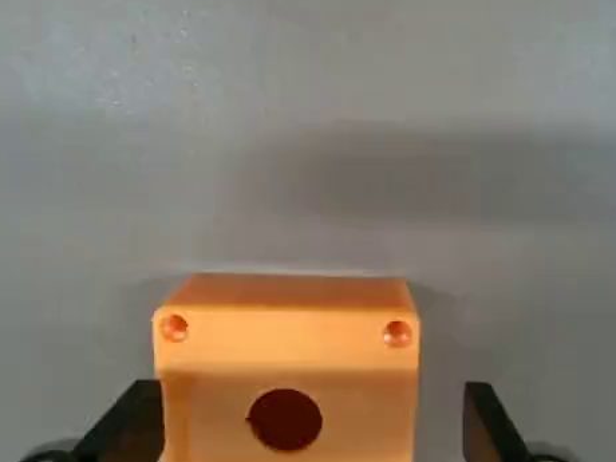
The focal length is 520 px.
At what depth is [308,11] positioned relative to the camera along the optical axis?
0.523 ft

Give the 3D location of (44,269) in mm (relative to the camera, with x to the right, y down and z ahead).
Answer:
(-89, 13, 182)

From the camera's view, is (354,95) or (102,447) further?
(354,95)

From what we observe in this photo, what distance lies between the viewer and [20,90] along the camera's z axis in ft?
0.556

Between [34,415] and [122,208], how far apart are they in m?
0.085

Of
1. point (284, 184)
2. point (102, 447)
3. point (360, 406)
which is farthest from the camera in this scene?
point (284, 184)

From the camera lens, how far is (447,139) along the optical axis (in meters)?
0.166

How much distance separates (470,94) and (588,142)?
43mm

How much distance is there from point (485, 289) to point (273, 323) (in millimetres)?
76

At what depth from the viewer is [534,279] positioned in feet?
0.571

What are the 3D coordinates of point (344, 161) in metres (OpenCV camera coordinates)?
(0.012, -0.023, 0.169)

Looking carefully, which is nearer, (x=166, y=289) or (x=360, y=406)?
(x=360, y=406)

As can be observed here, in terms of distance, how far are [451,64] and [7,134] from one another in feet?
0.473

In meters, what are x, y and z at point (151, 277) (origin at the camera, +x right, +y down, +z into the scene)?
(-0.053, 0.016, 0.181)

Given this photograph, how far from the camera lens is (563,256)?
0.172m

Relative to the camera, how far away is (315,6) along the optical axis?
159 millimetres

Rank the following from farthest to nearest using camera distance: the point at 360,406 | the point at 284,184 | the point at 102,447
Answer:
1. the point at 284,184
2. the point at 360,406
3. the point at 102,447

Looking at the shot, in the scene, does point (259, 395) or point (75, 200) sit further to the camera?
point (75, 200)

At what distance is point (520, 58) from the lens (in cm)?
15.9

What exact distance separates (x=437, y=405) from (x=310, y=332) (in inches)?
2.71

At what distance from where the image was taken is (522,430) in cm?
18.6

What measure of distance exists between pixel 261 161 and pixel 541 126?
9.2 centimetres

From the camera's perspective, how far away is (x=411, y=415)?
0.151m
